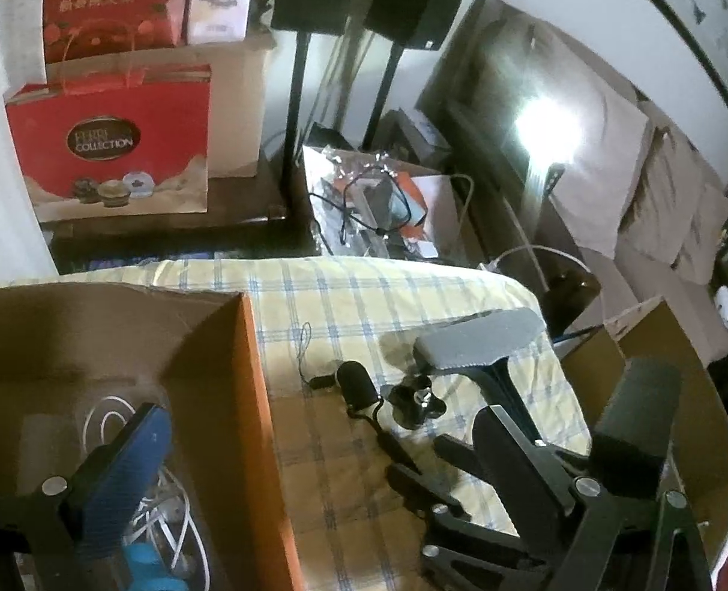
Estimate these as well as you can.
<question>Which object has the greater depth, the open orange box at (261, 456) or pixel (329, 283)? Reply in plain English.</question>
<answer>The farther one is pixel (329, 283).</answer>
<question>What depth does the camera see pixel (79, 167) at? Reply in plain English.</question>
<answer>That's 41 centimeters.</answer>
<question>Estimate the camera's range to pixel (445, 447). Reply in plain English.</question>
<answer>Around 22 centimeters.</answer>
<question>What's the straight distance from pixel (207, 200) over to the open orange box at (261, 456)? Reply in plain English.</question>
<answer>They're about 52 centimeters apart.</answer>
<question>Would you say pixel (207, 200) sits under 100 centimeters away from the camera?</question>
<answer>Yes.</answer>
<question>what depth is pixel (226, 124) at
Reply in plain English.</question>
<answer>Approximately 55 centimeters.</answer>
